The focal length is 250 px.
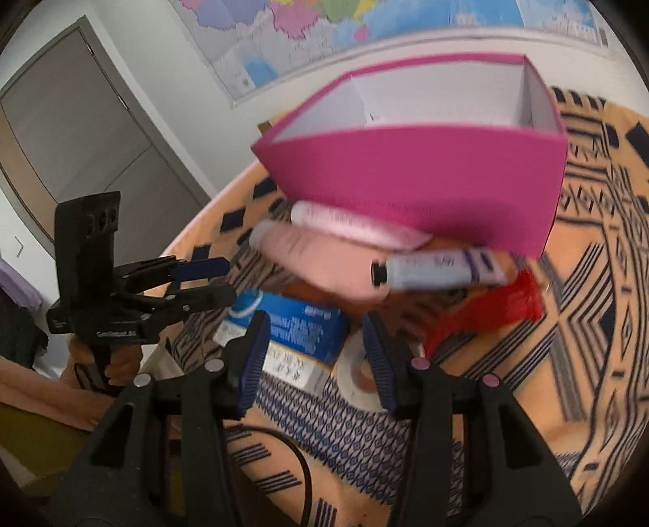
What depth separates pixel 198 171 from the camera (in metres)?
1.29

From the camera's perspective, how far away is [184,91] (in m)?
0.73

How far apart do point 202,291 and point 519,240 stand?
234mm

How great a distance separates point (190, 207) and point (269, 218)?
3.958 feet

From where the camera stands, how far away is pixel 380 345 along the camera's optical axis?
0.300ft

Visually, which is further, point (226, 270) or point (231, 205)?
point (231, 205)

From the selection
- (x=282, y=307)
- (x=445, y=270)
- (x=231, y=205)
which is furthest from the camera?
(x=231, y=205)

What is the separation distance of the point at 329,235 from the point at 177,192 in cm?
133.4

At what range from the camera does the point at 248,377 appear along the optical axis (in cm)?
7.3

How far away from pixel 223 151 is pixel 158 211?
1.872 feet

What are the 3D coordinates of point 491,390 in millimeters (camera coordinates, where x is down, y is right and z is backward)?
(43, 56, -55)

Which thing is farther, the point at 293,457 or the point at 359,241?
the point at 359,241

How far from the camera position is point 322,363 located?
15.2 cm

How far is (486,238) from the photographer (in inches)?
6.29

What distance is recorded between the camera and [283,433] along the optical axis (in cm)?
14.3

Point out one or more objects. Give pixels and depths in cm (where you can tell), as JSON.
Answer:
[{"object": "grey door", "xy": [101, 142]}, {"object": "dark cap", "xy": [380, 273], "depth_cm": 15.7}, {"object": "blue carton", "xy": [292, 328], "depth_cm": 17.3}, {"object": "magenta open box", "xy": [426, 178], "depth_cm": 15.5}, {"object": "white tape roll", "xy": [357, 374], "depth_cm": 14.9}]

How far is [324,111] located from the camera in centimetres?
32.1

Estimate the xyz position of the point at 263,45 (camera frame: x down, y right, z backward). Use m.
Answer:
(-0.479, -0.118, -0.413)
